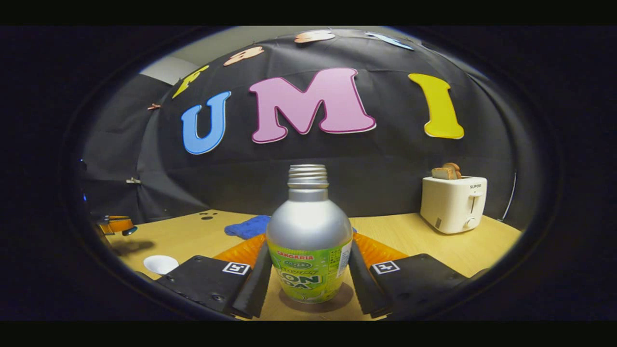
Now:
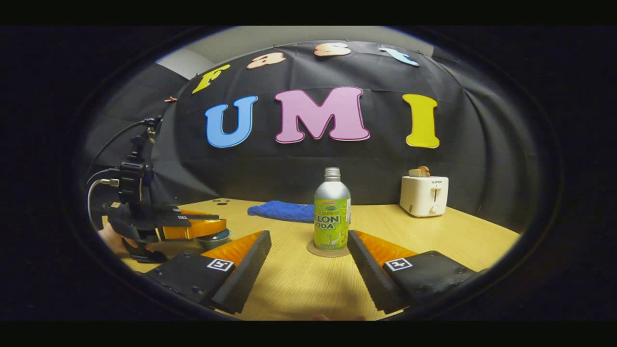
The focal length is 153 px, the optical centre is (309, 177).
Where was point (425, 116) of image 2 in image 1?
[442, 99]
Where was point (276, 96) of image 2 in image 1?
[251, 88]
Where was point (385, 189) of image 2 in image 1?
[403, 196]
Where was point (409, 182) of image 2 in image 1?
[434, 186]
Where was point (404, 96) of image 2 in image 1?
[410, 76]
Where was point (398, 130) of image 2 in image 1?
[413, 116]
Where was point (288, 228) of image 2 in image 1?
hidden
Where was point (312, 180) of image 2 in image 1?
hidden
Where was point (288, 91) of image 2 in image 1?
[264, 81]
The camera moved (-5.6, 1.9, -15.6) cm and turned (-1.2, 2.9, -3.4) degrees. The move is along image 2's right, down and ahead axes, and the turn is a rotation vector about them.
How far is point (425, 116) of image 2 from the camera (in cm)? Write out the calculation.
Same point in image 1: (442, 99)
Lens distortion: too large to triangulate
Estimated depth: about 44.8 cm
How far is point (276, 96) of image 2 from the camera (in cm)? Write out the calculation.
Same point in image 1: (251, 88)
Lens distortion: too large to triangulate
Estimated depth: about 56.0 cm
